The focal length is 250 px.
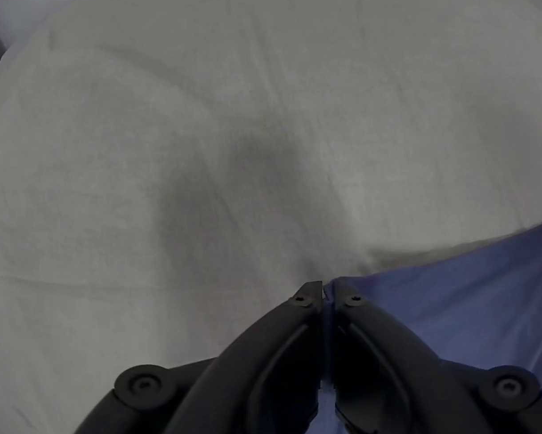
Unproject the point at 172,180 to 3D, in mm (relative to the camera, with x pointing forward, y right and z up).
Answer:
(184, -75, 25)

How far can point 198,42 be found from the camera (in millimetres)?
230

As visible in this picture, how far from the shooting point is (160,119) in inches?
7.91

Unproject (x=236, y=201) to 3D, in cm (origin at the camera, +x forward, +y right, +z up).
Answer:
(17.4, -2.4, 1.0)

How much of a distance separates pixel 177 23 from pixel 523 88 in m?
0.461

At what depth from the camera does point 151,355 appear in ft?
0.506

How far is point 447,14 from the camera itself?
22.3cm

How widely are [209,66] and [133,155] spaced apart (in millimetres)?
110

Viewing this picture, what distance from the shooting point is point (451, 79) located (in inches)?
7.31

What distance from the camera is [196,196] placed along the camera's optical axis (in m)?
0.178

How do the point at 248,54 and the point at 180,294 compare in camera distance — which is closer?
the point at 180,294

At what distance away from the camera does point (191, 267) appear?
166 millimetres

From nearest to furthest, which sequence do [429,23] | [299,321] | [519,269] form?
[299,321]
[519,269]
[429,23]

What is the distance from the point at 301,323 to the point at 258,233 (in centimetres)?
8.8

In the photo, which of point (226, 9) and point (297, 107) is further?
point (226, 9)

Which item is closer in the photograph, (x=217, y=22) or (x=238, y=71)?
(x=238, y=71)

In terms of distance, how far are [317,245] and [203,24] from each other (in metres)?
0.286

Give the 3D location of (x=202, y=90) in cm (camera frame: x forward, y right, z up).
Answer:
(20.5, -6.6, 11.0)

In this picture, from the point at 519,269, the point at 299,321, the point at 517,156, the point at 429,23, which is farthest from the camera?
the point at 429,23

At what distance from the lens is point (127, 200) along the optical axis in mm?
185

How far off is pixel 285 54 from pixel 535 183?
0.282m

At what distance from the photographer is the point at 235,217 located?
0.560 feet

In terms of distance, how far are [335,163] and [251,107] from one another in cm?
8.4
